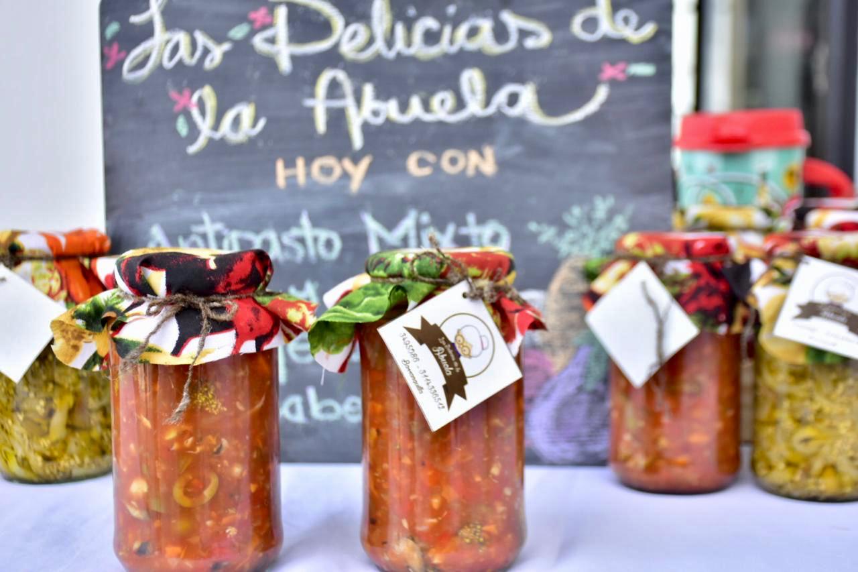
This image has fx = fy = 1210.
1. For the shredded vegetable in jar seen at [190, 404] and the plastic container with red lid seen at [747, 169], which is farther from the camera?
It would be the plastic container with red lid.
2. From this photo, how wide is the shredded vegetable in jar seen at [190, 404]?
It's about 7.2 centimetres across.
3. Along whichever side is longest, how long is the jar of red antipasto seen at [690, 379]?
My estimate is 13.9 centimetres.
4. Do you know how wide the jar of red antipasto seen at [690, 379] is?
Approximately 6.8 centimetres.
